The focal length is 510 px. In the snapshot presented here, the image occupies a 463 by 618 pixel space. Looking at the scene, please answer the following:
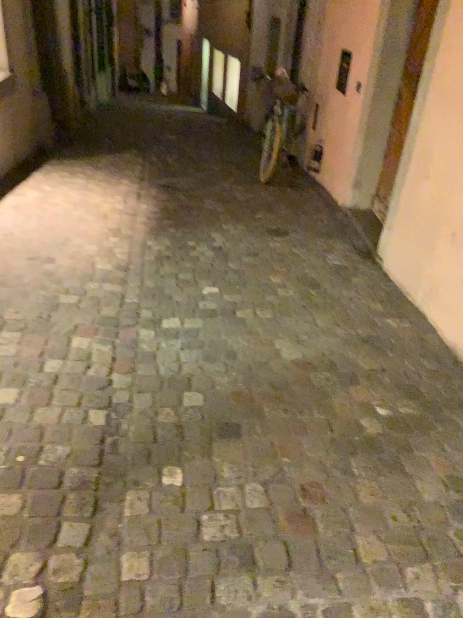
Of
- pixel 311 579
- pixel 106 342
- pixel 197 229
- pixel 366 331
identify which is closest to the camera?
pixel 311 579

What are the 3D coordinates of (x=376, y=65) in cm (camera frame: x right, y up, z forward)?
(114, 186, 398)

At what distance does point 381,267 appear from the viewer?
3.42 metres

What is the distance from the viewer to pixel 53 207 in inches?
160

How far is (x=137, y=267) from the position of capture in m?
3.24

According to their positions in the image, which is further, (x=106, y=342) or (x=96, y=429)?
(x=106, y=342)

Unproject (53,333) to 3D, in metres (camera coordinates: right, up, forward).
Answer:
(-0.84, -0.15, 2.39)

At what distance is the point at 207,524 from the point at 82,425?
63 cm

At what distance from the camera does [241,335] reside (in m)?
2.52

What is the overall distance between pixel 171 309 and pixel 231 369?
0.67 meters

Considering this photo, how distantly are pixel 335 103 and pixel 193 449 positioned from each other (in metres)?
3.85

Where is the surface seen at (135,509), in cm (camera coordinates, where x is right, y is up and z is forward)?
(-29, -62, 152)

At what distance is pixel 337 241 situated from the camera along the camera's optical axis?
3953 mm

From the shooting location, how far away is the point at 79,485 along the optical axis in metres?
1.58

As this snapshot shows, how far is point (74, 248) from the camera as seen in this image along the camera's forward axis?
3.46 m

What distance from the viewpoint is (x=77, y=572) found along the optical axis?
51.9 inches

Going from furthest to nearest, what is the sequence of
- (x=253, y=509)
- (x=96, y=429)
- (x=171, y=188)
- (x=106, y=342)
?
(x=171, y=188), (x=106, y=342), (x=96, y=429), (x=253, y=509)

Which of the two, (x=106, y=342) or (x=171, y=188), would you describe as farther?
(x=171, y=188)

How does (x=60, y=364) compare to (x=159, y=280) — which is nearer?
(x=60, y=364)

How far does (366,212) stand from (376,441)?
9.20 ft

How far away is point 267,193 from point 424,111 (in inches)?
82.3

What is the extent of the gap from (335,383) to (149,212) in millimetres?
2559

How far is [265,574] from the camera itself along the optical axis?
134 cm
